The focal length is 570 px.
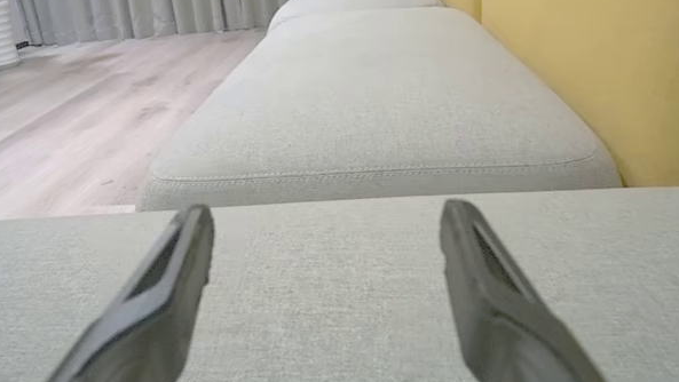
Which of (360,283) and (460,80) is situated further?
(460,80)

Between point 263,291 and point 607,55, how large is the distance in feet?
1.840

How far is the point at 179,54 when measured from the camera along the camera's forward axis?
2.970 m

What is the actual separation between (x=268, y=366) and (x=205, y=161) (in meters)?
0.405

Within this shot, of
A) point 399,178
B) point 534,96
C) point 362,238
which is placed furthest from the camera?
point 534,96

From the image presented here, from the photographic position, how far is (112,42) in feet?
11.433

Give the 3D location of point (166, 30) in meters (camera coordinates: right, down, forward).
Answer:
(-1.116, -1.040, 3.584)

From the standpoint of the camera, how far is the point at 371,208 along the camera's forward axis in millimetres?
449

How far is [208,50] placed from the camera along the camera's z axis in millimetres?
3026

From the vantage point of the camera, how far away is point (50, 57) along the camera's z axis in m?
3.191

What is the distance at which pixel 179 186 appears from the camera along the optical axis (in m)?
0.632

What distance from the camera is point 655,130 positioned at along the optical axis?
1.966 feet

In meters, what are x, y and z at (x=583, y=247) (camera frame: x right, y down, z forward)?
(0.157, 0.037, 0.371)

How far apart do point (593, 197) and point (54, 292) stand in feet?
1.293

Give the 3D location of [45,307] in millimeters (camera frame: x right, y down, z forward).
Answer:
(-177, 70, 335)

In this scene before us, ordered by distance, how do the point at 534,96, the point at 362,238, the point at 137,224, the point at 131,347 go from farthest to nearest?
the point at 534,96 > the point at 137,224 > the point at 362,238 > the point at 131,347

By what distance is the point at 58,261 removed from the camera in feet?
1.274

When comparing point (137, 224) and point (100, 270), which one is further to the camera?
point (137, 224)

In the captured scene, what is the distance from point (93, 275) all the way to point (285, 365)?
0.536 ft

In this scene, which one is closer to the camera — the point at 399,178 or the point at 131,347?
the point at 131,347

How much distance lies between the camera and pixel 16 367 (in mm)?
286

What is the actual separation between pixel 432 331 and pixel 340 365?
0.053m

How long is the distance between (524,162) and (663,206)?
0.627 feet
